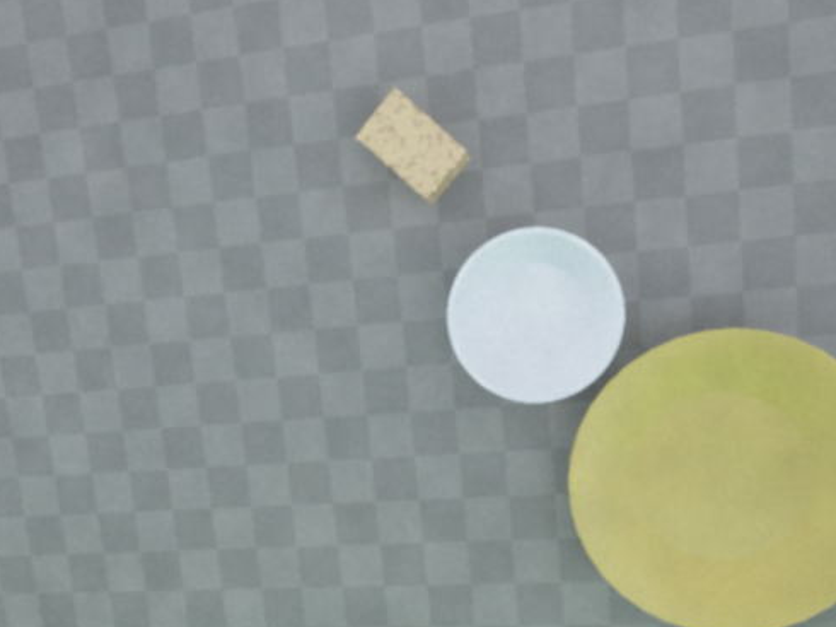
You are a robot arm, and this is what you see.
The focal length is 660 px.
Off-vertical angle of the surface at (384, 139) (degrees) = 90
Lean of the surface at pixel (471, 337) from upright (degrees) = 40
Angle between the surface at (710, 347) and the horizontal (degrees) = 27
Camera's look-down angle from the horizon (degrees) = 80
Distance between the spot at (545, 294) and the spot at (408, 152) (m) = 0.122
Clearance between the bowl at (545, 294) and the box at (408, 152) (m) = 0.045
